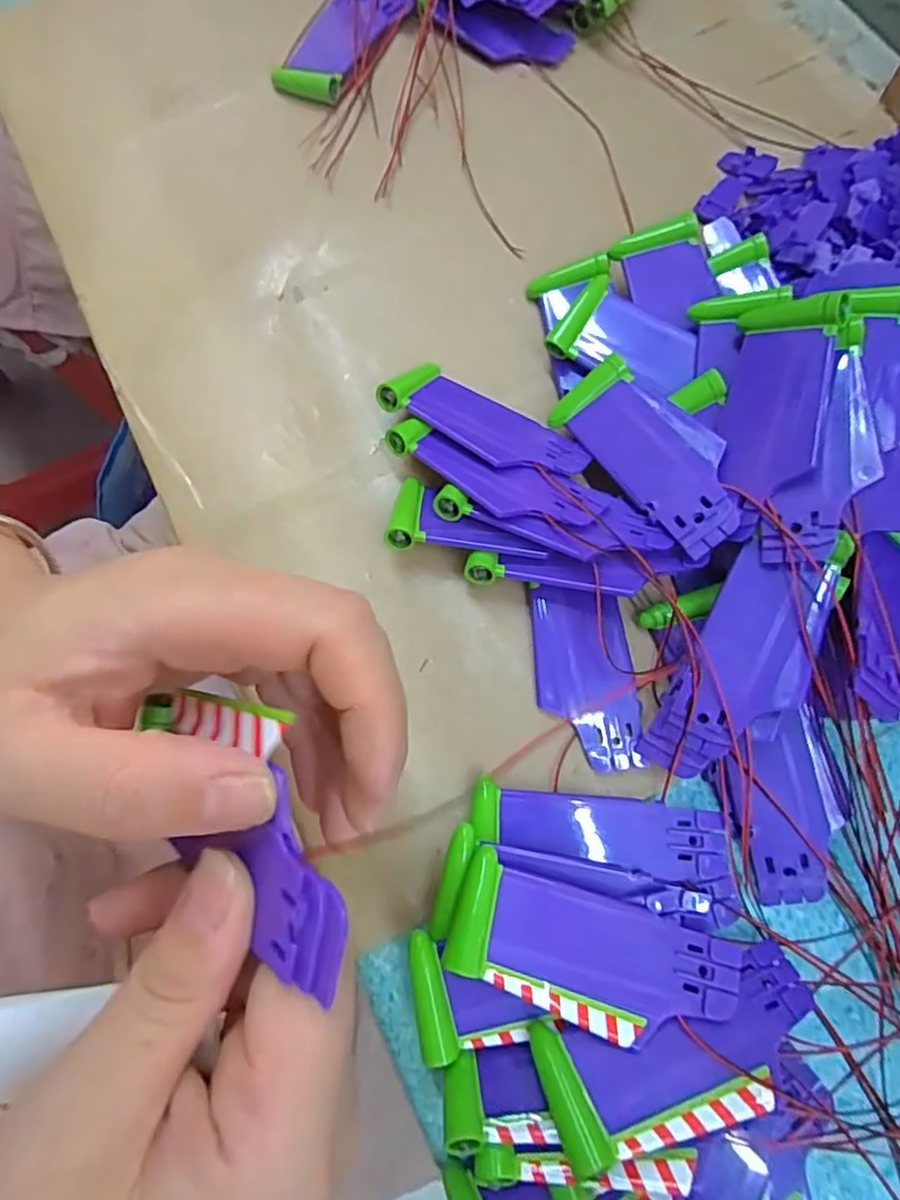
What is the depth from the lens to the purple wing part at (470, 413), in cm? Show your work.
Edges: (392, 379), (575, 474)
Real span across the line of sight ≈ 8.6 cm
Span in the image = √((575 - 392)² + (474 - 379)²) = 206 px
Focal length ≈ 620 px
Depth = focal length · real span / span in the image = 620 · 8.6 / 206 = 25.9 cm
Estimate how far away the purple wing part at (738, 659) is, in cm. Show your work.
Edges: (802, 568), (691, 777)
Real span across the line of sight ≈ 8.4 cm
Span in the image = √((802 - 691)² + (777 - 568)²) = 237 px
Depth = focal length · real span / span in the image = 620 · 8.4 / 237 = 22.0 cm
